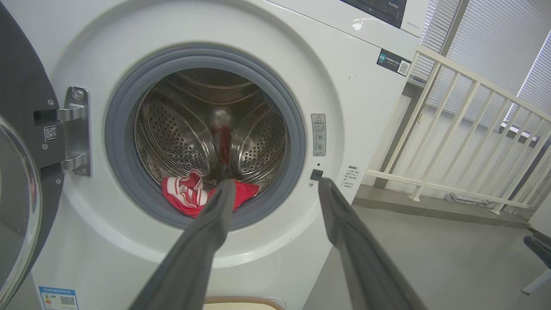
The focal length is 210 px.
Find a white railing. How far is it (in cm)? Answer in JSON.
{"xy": [500, 175], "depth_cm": 185.9}
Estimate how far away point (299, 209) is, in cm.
45.5
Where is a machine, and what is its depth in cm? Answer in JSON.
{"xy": [242, 89], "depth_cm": 66.6}
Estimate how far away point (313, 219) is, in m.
0.45
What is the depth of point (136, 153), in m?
0.39
